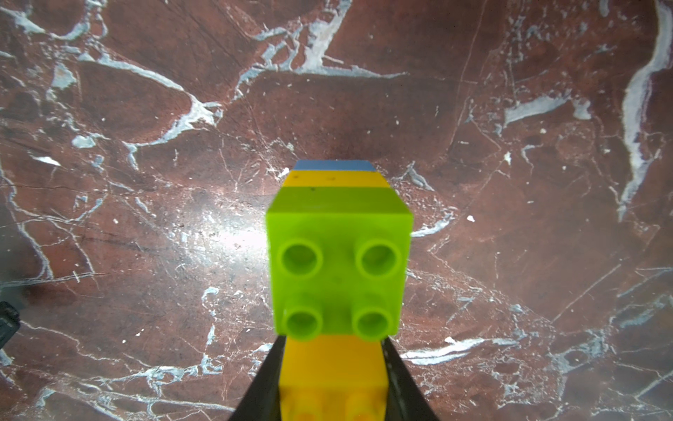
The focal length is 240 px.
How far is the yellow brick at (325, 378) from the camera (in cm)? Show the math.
Actual size ≈ 3.1 cm
Endpoints: (279, 378), (387, 378)
Size in the image = 387 - 279 = 108 px
Depth = focal length × actual size / size in the image = 240 × 3.1 / 108 = 6.9 cm
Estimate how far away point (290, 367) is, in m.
0.069
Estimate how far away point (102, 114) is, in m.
0.134
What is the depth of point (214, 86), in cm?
12.9
